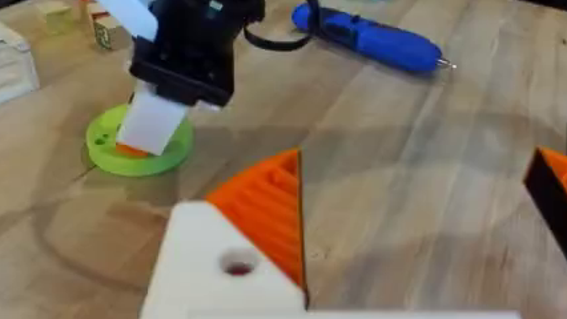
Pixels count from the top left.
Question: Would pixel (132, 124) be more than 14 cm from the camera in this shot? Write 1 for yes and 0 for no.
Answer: 1

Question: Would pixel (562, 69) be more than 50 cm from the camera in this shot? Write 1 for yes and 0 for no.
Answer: 1

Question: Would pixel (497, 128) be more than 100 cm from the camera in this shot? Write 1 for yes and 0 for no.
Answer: 0

